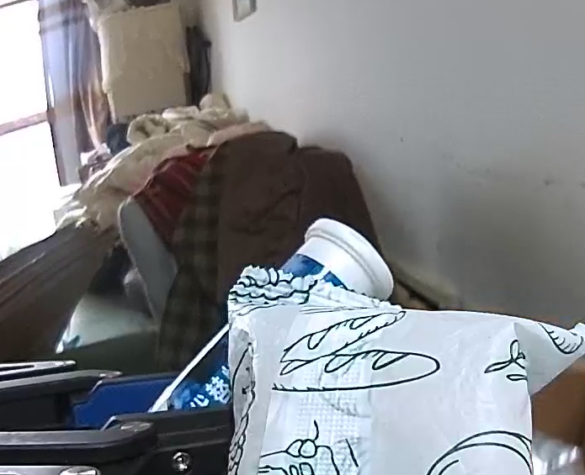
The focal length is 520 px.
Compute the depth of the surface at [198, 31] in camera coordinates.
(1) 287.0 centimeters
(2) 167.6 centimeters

1

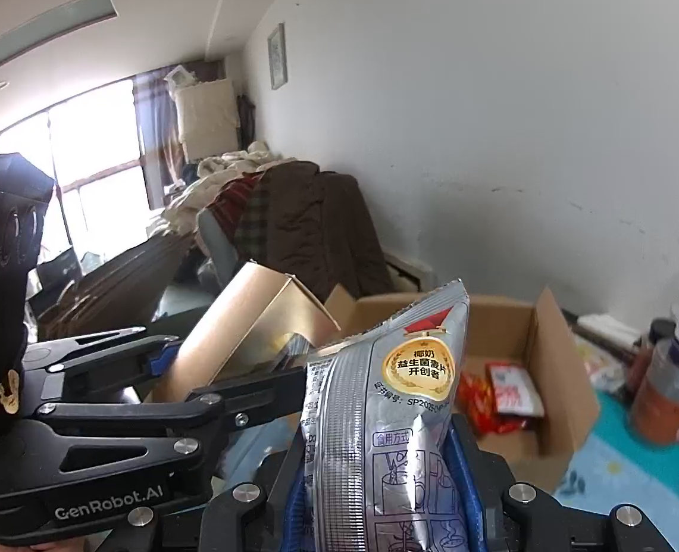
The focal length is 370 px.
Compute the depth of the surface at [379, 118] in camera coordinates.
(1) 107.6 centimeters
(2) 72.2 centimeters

1

